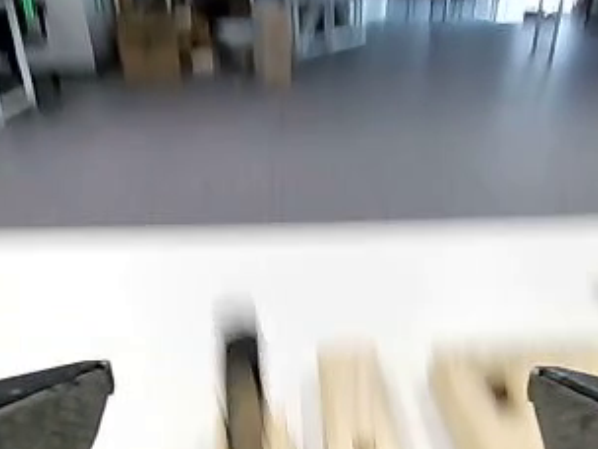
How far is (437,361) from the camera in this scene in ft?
1.063

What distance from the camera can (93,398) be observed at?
91 mm

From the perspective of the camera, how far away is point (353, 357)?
1.083ft

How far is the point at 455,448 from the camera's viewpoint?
0.286m

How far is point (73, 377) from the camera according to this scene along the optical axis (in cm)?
8.7

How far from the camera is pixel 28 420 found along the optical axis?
0.240ft

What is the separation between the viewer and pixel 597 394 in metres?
0.073
